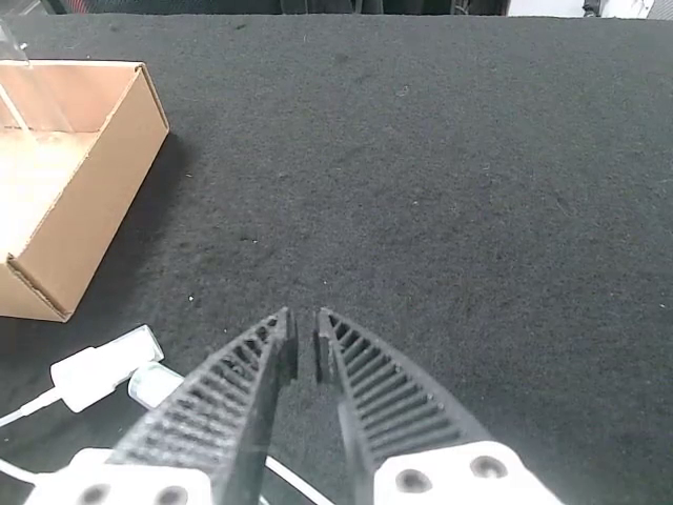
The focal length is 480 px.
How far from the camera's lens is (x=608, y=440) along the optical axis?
186 mm

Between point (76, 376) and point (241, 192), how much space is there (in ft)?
0.419

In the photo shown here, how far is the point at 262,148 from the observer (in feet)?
0.975

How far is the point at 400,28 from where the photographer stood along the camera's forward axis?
361 millimetres

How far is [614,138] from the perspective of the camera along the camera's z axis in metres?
0.277

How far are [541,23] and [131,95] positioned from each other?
28.9 cm

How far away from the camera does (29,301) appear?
22.4 centimetres

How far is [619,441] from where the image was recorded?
0.607 ft

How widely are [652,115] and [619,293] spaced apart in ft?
0.438

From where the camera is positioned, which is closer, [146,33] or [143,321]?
[143,321]

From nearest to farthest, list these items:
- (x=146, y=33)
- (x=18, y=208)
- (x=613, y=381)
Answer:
1. (x=613, y=381)
2. (x=18, y=208)
3. (x=146, y=33)

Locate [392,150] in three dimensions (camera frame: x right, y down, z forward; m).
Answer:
(0.039, -0.059, 0.287)

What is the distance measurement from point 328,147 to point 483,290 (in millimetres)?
129

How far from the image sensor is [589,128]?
0.930ft

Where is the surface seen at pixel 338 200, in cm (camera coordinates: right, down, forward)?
(0.5, -2.7, 26.8)

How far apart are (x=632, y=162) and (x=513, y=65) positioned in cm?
10.5

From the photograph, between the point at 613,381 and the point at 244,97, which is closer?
the point at 613,381

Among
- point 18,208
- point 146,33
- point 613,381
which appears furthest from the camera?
point 146,33

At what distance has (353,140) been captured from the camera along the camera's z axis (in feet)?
0.967

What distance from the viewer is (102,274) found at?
0.252 m

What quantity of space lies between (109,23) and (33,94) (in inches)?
4.89

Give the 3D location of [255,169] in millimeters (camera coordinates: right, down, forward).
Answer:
(-45, -48, 287)
